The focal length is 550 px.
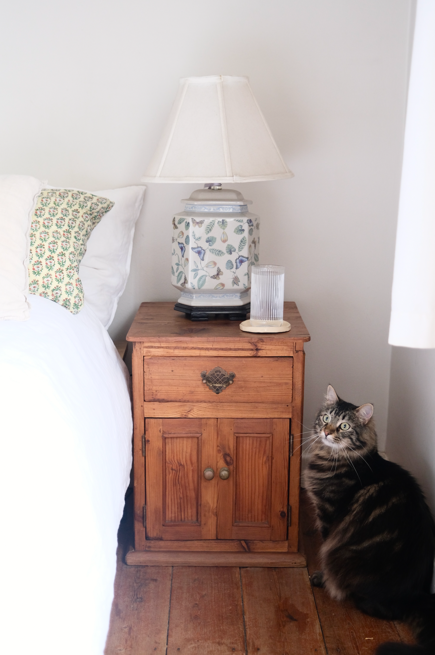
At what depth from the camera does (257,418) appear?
4.82ft

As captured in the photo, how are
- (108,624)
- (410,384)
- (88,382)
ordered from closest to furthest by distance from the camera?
(108,624), (88,382), (410,384)

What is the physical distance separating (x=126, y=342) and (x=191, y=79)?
33.4 inches

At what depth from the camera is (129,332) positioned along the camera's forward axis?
144cm

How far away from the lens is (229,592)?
1417 millimetres

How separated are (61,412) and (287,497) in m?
0.80

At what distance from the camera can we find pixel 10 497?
2.34 feet

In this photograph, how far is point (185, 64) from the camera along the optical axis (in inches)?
66.9

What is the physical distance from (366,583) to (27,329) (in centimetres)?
93

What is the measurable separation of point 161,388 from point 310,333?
65 cm

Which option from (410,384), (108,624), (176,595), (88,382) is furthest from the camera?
(410,384)

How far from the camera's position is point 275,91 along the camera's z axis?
1.72 metres

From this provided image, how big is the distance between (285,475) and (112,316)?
2.28ft

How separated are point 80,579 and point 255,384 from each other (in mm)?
751

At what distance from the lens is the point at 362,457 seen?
136 cm

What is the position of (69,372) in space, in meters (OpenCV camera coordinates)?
(-0.30, 0.09, 1.11)

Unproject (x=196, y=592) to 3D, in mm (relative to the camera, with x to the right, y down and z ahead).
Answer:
(-53, 677, 1415)

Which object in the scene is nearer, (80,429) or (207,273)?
(80,429)

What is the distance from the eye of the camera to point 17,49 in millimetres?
1693

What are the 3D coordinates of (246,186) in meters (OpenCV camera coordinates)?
(0.09, -0.45, 1.77)

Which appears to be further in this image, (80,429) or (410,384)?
(410,384)

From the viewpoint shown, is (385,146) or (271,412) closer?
(271,412)

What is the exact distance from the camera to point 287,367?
4.70 feet
